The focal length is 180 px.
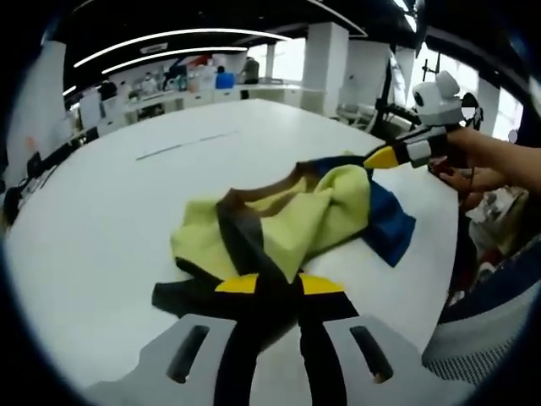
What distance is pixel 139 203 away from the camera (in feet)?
0.71

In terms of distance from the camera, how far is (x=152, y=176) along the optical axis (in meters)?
0.28

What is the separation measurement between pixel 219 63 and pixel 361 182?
6.74 metres

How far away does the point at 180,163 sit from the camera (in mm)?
314

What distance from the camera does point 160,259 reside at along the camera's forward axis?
15.3 centimetres

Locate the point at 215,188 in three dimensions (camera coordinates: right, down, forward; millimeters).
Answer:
(-92, -17, 256)

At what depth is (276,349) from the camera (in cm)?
10.1

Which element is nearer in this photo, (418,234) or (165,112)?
(418,234)

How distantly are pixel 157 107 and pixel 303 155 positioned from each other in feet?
16.81

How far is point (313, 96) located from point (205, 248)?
4090mm

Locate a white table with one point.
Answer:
[110,212]

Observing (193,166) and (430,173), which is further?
(430,173)

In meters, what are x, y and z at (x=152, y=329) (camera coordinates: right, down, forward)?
(-0.108, 0.112, 0.094)

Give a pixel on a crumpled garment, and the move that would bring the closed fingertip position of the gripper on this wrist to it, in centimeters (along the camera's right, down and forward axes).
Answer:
(315,218), offset (4.1, -3.2, 5.2)

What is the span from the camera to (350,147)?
0.44 meters

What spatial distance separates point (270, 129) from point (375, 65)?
178.05 inches

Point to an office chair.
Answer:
[498,326]

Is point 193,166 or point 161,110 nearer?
point 193,166

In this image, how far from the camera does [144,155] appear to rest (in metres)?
0.34

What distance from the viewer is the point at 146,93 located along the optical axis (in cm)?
356.6
